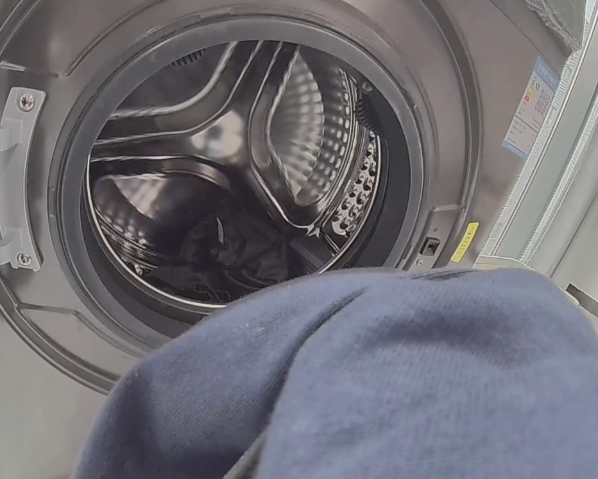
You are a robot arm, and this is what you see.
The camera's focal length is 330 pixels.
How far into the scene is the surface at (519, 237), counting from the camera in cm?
Estimated at 178.3 centimetres.
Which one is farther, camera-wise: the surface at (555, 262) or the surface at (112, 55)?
I think the surface at (555, 262).
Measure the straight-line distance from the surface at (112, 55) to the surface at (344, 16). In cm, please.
Around 15.7 centimetres, point to point.
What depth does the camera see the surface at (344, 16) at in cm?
Its depth is about 20.6 centimetres.
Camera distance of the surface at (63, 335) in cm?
25.4 centimetres or so.
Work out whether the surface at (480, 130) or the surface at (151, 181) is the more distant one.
The more distant is the surface at (151, 181).
